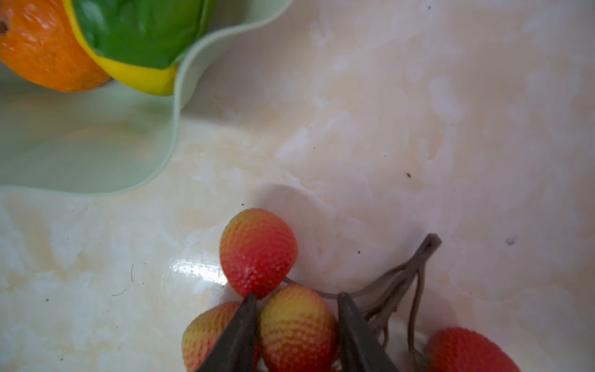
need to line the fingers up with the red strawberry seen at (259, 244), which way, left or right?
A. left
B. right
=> A
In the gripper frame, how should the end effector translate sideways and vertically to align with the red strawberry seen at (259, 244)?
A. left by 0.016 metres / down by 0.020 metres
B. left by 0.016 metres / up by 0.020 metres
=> B
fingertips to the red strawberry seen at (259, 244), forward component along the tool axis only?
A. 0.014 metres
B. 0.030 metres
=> A
